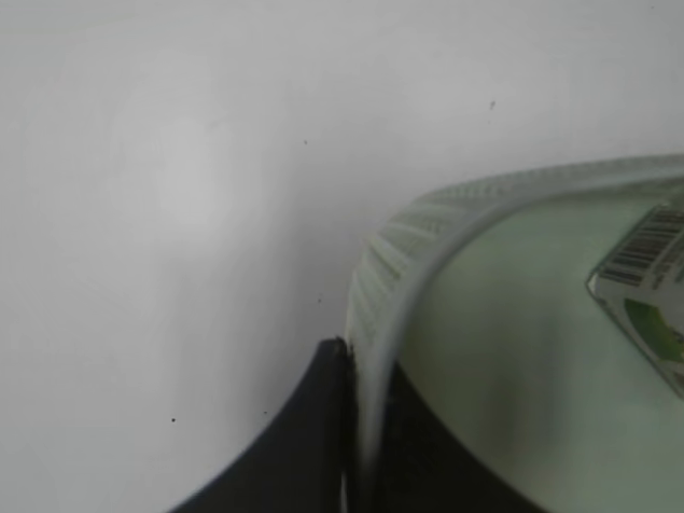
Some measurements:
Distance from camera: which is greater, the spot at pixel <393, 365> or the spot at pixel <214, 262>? From the camera's viewpoint, the farther of the spot at pixel <393, 365> and the spot at pixel <214, 262> is the spot at pixel <214, 262>.
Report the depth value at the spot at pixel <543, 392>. In camera coordinates, the spot at pixel <543, 392> has a depth of 0.216 metres.
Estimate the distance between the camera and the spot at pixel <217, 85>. As far as I can tell, the spot at pixel <217, 85> is 0.225 metres from the camera.
